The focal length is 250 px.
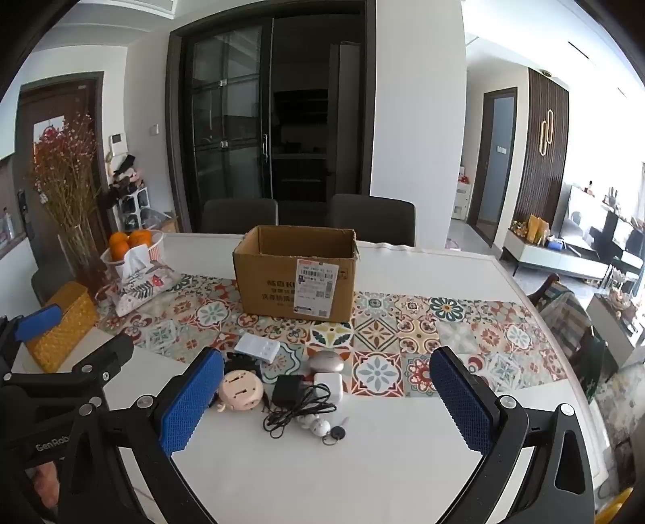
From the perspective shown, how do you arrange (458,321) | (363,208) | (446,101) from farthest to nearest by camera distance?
(446,101) > (363,208) > (458,321)

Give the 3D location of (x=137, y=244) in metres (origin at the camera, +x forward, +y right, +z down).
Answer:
(0.622, -0.602, -0.106)

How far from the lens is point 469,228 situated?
3239 mm

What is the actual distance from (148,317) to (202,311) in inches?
6.07

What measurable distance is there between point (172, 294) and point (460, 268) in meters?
0.871

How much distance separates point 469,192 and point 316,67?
2.845 m

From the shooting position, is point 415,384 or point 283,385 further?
point 415,384

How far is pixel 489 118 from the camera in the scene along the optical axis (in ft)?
8.198

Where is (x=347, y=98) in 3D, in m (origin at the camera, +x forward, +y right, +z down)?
(1.410, 0.152, -1.253)

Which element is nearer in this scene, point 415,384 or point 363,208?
point 415,384

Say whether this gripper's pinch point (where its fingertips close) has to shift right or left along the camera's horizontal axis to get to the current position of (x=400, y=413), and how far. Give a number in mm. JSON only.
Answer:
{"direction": "right", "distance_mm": 116}

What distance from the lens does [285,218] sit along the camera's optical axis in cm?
296.1

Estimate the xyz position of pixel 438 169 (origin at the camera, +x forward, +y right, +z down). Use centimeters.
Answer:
(140.8, 74.0, -71.3)

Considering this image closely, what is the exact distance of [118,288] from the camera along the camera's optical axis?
1.613 ft

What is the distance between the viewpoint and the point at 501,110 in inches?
90.79

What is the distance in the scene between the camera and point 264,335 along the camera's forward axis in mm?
479

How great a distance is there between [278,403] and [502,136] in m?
4.219

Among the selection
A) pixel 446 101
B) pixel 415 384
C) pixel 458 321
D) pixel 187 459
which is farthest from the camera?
pixel 446 101

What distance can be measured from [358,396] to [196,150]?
2.043 metres

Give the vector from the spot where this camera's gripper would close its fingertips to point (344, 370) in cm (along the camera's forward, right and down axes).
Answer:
(28.7, 3.1, 12.6)

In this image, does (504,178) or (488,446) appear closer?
(488,446)

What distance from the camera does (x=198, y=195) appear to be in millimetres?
1806

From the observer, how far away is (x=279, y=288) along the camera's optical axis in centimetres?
47.8

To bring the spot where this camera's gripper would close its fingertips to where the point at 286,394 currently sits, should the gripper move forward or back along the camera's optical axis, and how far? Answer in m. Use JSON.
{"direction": "forward", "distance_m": 0.211}

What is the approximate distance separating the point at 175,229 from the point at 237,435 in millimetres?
2047

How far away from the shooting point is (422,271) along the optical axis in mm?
705

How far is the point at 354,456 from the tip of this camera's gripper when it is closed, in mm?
265
